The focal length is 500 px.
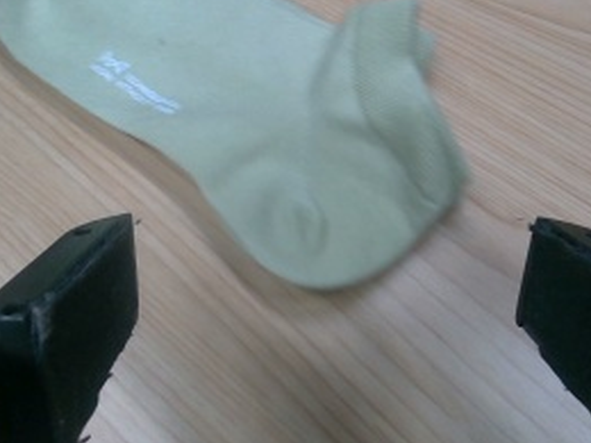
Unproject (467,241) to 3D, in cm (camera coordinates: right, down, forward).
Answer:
(5.1, 0.6, 15.0)

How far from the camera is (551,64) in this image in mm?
178

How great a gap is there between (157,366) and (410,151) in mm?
93

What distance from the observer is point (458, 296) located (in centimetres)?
14.3

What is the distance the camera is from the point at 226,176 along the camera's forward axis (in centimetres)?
14.7

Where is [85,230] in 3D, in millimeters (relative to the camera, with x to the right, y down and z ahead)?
(-37, 2, 86)

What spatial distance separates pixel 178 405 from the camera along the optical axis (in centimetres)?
13.1

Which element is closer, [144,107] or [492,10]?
[144,107]

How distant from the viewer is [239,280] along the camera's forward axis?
0.146m

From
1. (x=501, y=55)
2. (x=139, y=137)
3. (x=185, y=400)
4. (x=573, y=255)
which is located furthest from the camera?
(x=501, y=55)

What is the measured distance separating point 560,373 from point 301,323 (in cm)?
6.9

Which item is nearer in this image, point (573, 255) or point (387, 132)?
point (573, 255)

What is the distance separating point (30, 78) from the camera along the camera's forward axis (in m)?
0.179

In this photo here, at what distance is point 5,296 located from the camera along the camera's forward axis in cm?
6.3

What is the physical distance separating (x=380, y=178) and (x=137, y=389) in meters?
0.091

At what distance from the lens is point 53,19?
0.616ft

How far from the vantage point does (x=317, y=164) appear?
0.151m

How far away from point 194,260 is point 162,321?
0.80 inches

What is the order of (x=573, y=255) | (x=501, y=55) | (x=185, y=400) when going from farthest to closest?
1. (x=501, y=55)
2. (x=185, y=400)
3. (x=573, y=255)

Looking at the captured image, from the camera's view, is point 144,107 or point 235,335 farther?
point 144,107

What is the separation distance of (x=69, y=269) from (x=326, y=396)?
0.274ft

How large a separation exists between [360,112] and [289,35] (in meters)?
0.051

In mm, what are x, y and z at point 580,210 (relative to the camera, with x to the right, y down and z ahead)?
(88, -3, 154)
